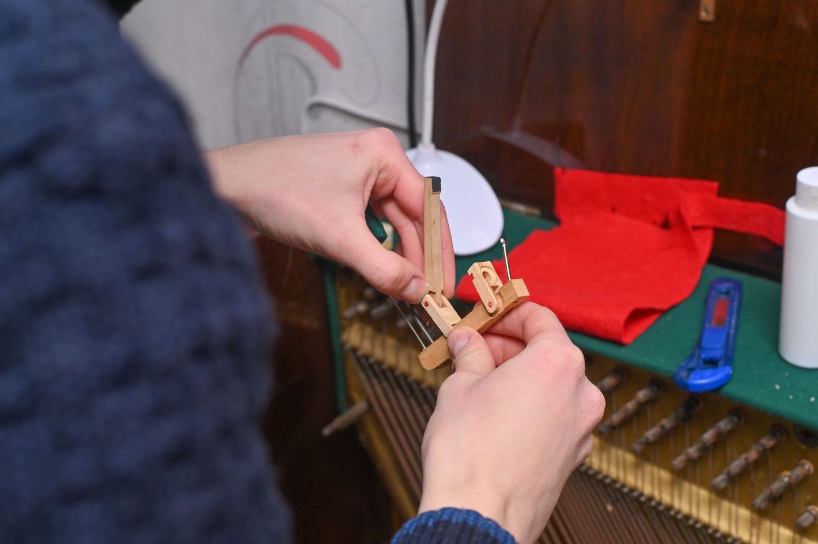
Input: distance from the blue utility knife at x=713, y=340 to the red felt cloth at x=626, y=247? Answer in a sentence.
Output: The Euclidean distance from the blue utility knife at x=713, y=340 to the red felt cloth at x=626, y=247 measures 15.1 centimetres.
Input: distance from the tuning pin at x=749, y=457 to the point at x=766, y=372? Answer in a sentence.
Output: The Euclidean distance from the tuning pin at x=749, y=457 to the point at x=766, y=372 measures 6.8 centimetres.
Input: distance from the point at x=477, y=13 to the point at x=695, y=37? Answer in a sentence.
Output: The Euclidean distance from the point at x=477, y=13 to the point at x=695, y=37 measures 21.3 centimetres.
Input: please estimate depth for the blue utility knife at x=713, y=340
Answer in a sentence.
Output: The distance between the camera and the blue utility knife at x=713, y=340 comes out to 86.7 centimetres.
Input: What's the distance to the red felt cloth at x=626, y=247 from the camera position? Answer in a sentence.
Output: From the viewpoint of this photo, the red felt cloth at x=626, y=247 is 99.4 centimetres away.
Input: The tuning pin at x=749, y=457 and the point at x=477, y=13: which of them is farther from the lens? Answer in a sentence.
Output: In this photo, of the tuning pin at x=749, y=457 and the point at x=477, y=13, the more distant one is the point at x=477, y=13.
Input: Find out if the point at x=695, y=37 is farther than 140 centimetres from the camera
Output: no
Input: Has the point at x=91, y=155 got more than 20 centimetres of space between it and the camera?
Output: yes
